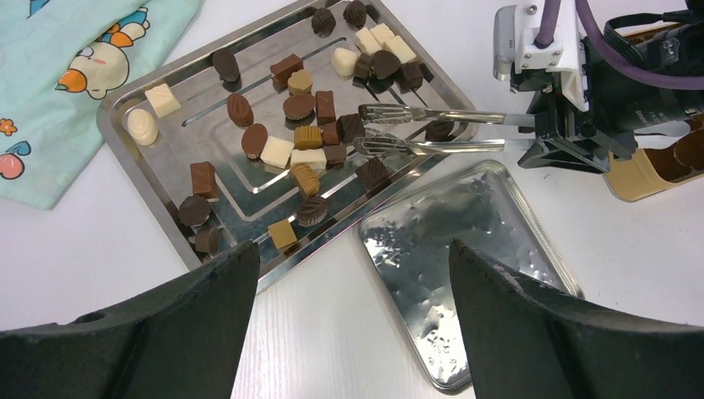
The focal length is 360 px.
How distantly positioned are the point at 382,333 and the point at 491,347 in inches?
9.99

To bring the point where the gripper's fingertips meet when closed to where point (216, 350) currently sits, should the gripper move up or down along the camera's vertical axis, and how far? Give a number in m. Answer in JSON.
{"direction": "down", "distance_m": 0.024}

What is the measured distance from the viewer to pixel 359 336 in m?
0.336

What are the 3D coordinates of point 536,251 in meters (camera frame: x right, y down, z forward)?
(0.191, 0.054, 0.380)

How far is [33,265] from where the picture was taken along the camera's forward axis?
31.9 cm

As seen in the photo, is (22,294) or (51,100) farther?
(51,100)

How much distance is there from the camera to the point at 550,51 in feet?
0.653

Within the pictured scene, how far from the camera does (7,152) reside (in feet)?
1.041

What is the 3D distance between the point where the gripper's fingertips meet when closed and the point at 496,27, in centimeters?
17.3

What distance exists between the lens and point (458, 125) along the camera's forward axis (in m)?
0.412

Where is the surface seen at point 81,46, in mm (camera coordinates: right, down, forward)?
(-270, -151, 347)

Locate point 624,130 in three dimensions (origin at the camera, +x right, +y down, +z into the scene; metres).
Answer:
(0.193, -0.051, 0.256)

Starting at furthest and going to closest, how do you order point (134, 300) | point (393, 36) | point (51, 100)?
point (393, 36) > point (51, 100) > point (134, 300)

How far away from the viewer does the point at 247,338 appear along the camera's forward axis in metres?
0.325

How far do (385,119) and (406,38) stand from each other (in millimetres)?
114

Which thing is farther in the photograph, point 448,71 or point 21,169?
point 448,71

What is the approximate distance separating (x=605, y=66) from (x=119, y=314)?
0.984 feet

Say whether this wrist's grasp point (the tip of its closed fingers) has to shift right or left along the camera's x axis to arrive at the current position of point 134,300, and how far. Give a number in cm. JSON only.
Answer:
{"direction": "left", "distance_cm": 5.1}

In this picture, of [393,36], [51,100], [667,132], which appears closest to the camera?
[667,132]

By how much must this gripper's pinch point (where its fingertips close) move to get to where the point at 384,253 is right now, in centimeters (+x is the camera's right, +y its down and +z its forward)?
(2.9, 3.4, 20.9)

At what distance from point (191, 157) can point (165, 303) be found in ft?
1.040

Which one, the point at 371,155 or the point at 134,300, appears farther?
the point at 371,155

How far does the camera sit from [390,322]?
1.126 feet

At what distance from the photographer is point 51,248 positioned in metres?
0.325

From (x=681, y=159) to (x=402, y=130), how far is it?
0.298 m

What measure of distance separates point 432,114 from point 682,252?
0.327 metres

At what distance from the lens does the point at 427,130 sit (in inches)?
15.90
